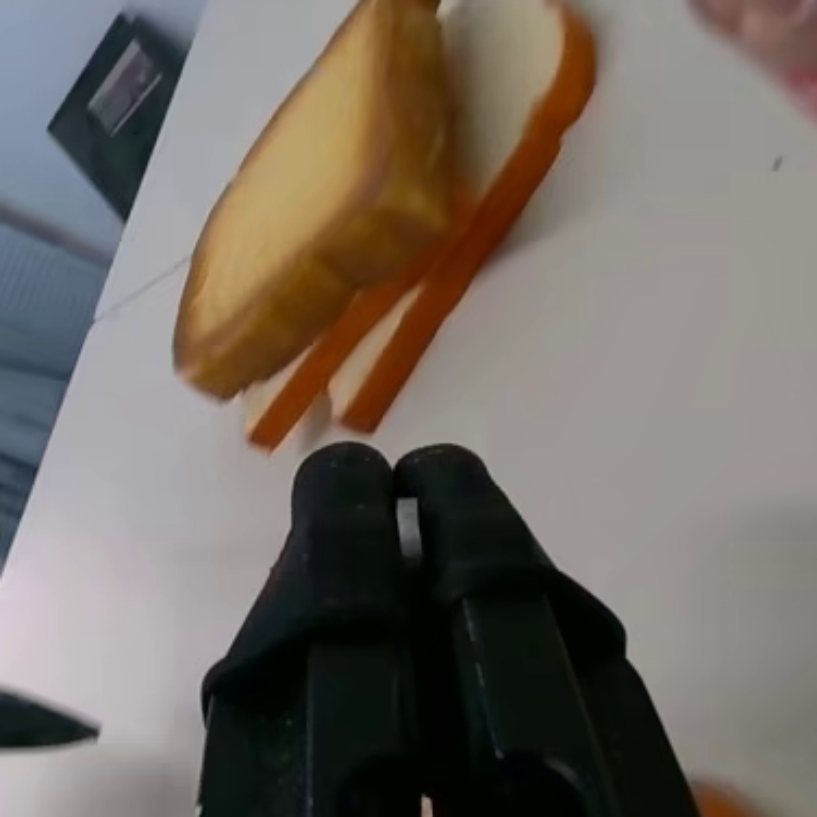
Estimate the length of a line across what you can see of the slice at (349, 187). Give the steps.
True span ≈ 13.0 cm
Endpoints: (201, 387), (445, 59)
Span in pixels = √((445 - 201)² + (387 - 59)²) = 409 px
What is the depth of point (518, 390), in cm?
21.4
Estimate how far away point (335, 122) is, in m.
0.26
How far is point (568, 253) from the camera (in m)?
0.22
